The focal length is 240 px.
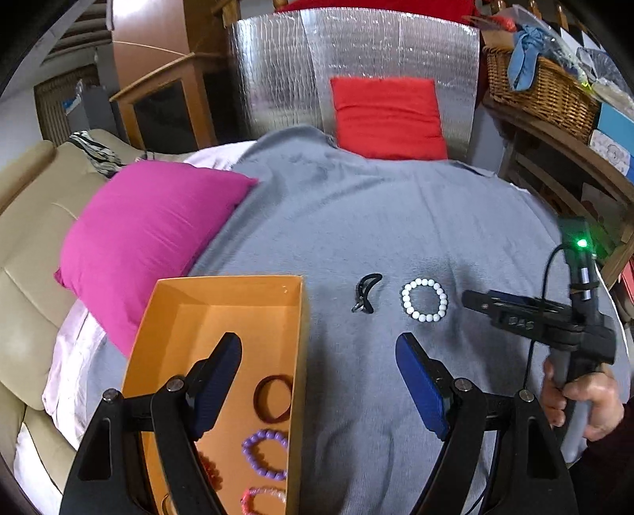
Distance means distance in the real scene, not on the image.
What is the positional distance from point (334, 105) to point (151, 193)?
751mm

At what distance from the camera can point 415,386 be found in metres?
0.09

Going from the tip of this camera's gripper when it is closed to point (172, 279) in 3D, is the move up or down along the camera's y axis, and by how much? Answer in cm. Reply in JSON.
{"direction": "up", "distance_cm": 2.6}

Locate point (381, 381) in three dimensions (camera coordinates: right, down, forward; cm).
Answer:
(6.9, 11.6, 23.5)

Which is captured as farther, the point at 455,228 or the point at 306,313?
the point at 455,228

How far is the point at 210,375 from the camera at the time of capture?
8.0cm

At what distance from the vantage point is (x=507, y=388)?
0.638ft

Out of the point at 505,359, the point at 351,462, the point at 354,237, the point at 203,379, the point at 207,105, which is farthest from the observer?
the point at 207,105

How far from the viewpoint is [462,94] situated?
660 mm

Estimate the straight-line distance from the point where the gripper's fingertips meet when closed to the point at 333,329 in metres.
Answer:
0.16

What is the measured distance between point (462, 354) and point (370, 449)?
14.9 centimetres

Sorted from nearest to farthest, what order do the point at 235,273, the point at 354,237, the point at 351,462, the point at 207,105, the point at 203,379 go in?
the point at 203,379 < the point at 351,462 < the point at 235,273 < the point at 354,237 < the point at 207,105

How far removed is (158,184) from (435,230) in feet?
1.68

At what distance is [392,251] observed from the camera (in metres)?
0.36

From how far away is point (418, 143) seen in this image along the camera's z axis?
69.4 cm

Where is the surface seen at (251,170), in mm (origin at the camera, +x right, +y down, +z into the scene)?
(-155, -241, 526)

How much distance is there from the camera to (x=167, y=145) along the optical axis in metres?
0.76

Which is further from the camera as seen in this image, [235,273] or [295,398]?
[235,273]

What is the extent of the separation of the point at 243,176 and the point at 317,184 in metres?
0.17

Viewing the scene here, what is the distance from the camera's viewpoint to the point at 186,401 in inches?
2.61

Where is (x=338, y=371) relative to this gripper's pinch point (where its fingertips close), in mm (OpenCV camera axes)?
(24, 73, 119)

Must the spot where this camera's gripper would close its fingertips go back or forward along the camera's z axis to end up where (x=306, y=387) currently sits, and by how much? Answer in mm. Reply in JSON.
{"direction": "forward", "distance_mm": 109}

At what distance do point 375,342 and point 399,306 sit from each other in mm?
62

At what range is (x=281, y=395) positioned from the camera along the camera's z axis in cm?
23.2

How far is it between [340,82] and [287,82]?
0.21m

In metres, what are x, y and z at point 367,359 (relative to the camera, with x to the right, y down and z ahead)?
(0.057, 0.097, 0.257)
